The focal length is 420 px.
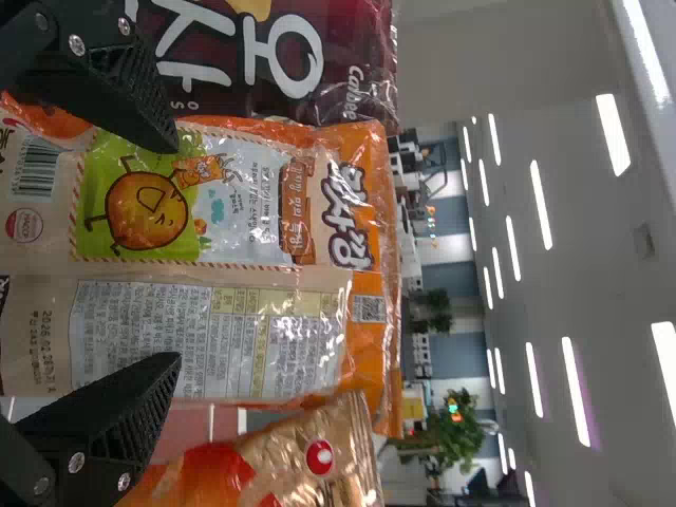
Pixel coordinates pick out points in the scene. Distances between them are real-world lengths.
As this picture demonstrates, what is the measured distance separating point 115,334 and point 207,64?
15.4 centimetres

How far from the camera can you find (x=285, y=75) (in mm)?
241

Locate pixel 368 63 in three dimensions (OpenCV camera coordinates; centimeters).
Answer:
(1.6, -11.7, 25.9)

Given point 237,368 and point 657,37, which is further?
point 657,37

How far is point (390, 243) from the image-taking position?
0.735ft

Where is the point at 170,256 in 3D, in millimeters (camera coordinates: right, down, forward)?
(-74, 2, 177)

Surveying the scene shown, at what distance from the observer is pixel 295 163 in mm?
209

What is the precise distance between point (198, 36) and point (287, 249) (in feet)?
0.452

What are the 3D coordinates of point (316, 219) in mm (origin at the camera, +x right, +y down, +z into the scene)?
(-13, -16, 204)

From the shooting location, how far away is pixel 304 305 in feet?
0.633

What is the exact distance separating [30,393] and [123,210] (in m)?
0.085

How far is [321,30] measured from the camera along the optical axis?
0.823 ft

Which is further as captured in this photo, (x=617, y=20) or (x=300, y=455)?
(x=617, y=20)

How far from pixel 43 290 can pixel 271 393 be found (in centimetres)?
10.3

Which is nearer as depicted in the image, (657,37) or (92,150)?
(92,150)

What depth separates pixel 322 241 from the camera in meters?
0.202

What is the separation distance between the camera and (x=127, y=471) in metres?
0.113

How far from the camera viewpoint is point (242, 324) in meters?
0.182

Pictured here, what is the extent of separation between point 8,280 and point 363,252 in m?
0.152

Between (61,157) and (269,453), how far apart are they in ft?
0.507

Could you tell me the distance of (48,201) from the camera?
0.551ft
